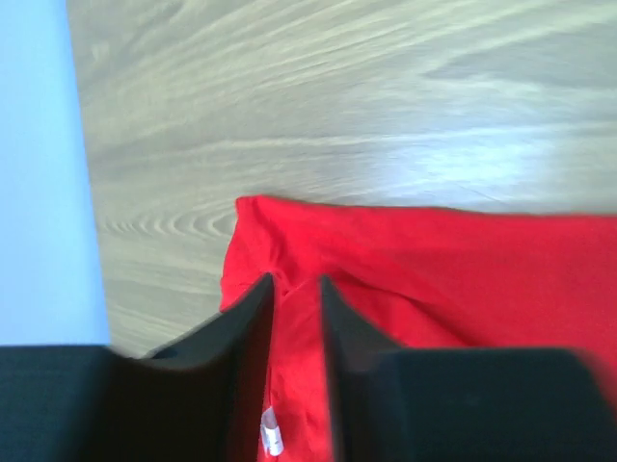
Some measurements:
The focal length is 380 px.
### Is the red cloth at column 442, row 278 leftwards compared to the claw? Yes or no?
No

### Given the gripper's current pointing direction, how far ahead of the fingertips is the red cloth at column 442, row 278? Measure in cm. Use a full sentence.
The along-axis distance from the fingertips to the red cloth at column 442, row 278 works out to 2.2 centimetres.

